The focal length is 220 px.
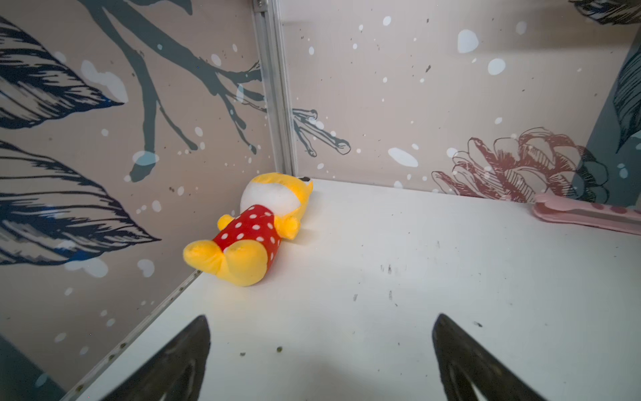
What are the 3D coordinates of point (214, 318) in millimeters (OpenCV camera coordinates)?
(-113, 125, 245)

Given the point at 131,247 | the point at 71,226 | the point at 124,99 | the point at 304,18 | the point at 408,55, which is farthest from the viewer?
the point at 304,18

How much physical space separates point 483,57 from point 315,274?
416mm

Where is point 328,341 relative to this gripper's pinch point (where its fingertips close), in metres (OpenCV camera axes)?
(0.010, 0.081, 0.124)

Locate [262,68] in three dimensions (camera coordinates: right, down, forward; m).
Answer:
(-0.115, -0.242, 0.459)

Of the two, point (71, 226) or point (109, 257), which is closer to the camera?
point (71, 226)

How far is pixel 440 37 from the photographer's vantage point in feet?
1.230

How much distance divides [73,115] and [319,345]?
1.042ft

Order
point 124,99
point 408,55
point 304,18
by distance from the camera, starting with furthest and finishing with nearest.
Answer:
1. point 304,18
2. point 408,55
3. point 124,99

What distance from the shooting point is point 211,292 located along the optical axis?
0.896 feet

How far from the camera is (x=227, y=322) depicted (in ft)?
0.787

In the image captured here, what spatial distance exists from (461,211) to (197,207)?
43.9cm

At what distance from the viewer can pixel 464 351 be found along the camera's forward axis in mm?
74

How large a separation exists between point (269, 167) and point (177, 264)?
0.267m

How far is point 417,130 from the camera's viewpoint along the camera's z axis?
17.56 inches

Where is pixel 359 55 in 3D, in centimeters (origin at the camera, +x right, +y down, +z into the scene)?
(7.6, -24.8, 42.6)

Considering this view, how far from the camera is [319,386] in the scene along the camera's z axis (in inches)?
7.38

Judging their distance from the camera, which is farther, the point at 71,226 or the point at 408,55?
the point at 408,55

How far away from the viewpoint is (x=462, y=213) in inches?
14.80

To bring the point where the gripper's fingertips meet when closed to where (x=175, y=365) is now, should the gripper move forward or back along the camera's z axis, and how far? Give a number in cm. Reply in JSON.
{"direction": "back", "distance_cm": 2.1}

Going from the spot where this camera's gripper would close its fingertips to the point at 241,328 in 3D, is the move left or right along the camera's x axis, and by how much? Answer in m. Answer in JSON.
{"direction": "left", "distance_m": 0.080}

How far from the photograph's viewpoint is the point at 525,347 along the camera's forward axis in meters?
0.202

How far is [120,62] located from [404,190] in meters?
0.461

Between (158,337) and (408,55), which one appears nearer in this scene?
(158,337)

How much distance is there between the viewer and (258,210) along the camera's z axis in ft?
0.978

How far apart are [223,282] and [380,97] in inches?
15.96

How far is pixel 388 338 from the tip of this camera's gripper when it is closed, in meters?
0.160
